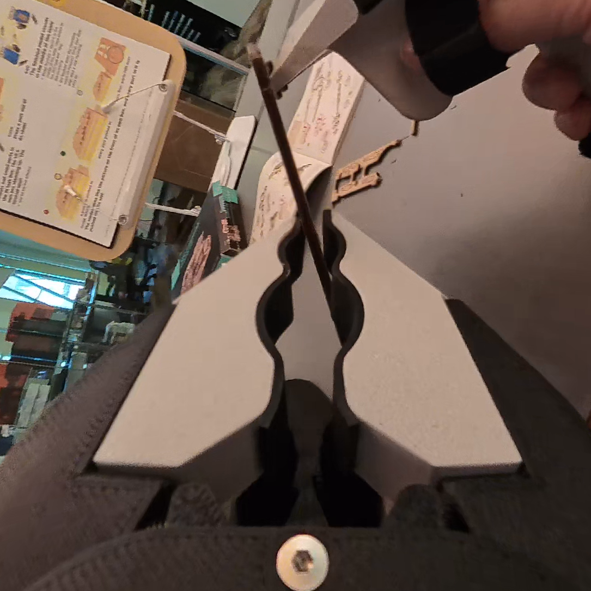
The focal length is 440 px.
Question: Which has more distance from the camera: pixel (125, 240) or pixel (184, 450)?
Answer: pixel (125, 240)

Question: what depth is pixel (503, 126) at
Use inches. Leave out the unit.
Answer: 8.8

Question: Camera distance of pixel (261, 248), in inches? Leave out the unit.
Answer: 4.5

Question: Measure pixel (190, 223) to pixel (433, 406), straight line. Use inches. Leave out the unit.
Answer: 149.5

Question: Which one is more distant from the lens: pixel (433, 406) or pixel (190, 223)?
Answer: pixel (190, 223)

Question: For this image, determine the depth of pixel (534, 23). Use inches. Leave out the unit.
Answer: 4.4

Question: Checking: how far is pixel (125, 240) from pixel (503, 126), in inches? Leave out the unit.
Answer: 21.7

